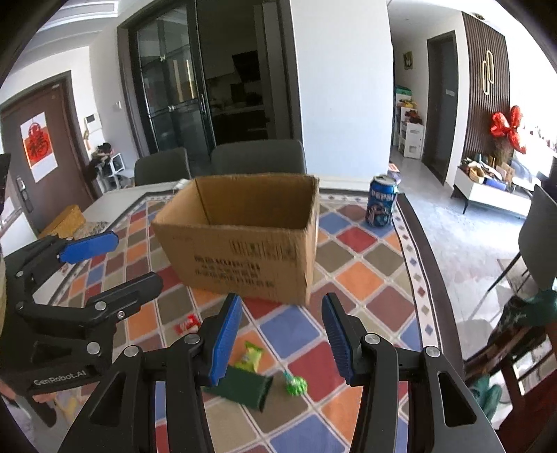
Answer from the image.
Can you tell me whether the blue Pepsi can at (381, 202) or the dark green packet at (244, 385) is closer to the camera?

the dark green packet

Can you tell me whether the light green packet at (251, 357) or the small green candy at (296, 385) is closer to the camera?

the small green candy

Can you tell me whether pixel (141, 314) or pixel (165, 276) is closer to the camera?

pixel (141, 314)

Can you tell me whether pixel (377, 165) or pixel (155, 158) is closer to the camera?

pixel (155, 158)

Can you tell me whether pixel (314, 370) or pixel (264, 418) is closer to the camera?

pixel (264, 418)

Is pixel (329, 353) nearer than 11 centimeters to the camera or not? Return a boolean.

false

